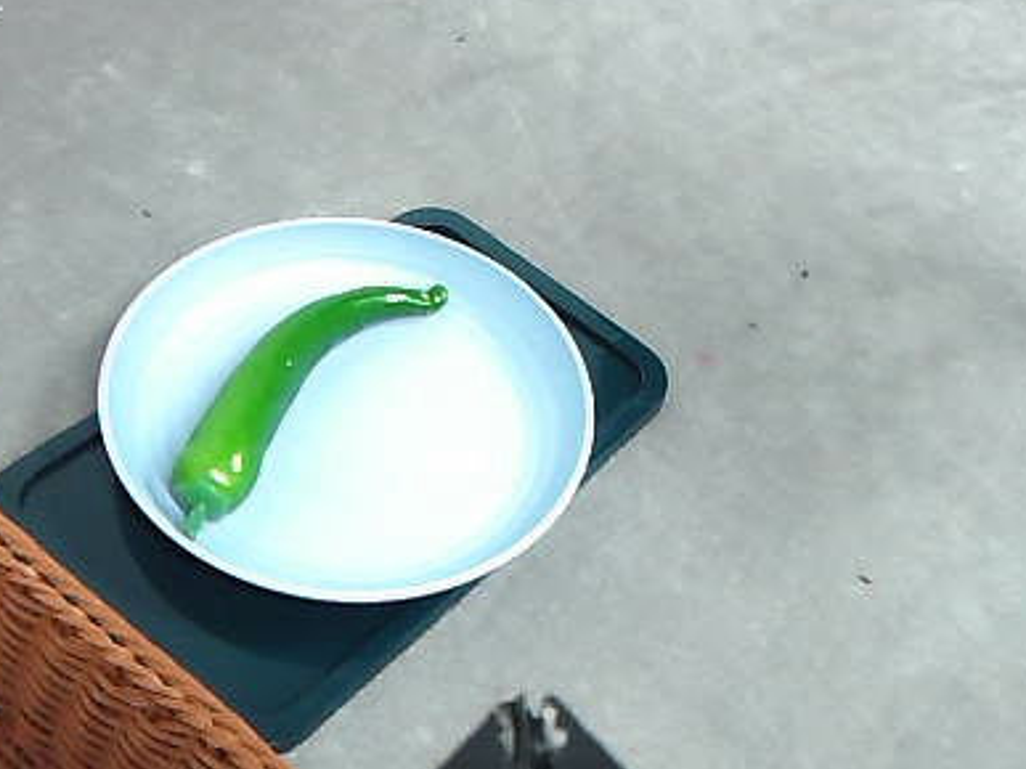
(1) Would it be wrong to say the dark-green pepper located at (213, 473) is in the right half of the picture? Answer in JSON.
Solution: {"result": "yes"}
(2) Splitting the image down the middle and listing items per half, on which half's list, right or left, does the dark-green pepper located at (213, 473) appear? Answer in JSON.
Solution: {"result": "left"}
